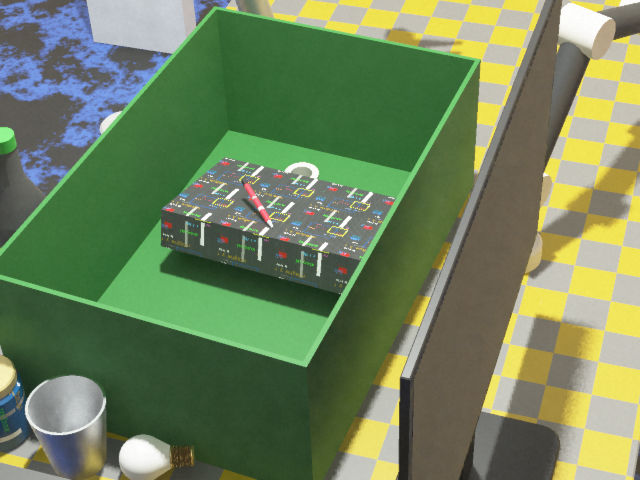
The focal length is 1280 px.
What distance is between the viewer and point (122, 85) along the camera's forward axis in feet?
10.510

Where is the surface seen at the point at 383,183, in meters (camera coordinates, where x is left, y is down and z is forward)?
(-0.093, -0.083, 1.877)

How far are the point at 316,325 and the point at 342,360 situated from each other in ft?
0.753

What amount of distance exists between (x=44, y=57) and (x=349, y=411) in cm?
205.4

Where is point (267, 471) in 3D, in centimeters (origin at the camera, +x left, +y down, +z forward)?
(6.0, 26.5, 146.6)

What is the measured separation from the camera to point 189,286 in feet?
5.665

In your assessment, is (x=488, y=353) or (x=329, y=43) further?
(x=329, y=43)

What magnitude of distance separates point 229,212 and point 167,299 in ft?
0.471

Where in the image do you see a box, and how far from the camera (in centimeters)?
[298, 214], 170.4 centimeters

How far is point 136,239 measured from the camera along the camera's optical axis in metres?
1.776

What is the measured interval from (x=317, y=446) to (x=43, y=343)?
34.0cm

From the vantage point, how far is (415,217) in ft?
5.232

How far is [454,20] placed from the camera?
2.205m

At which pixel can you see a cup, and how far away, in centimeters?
[69,413], 151.2 centimeters

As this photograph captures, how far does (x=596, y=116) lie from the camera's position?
1987 mm

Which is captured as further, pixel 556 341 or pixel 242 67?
pixel 242 67

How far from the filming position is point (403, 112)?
1.827 meters

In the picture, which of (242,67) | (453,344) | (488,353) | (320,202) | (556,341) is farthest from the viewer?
(242,67)

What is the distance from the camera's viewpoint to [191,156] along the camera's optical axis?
1881 mm
